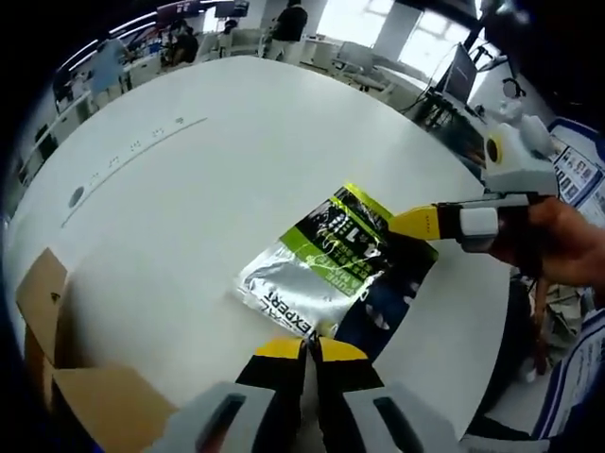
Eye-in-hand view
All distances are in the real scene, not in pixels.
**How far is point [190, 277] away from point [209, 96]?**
35.9 centimeters

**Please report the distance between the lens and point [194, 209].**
15.8 centimeters

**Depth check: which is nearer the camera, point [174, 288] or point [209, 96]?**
point [174, 288]

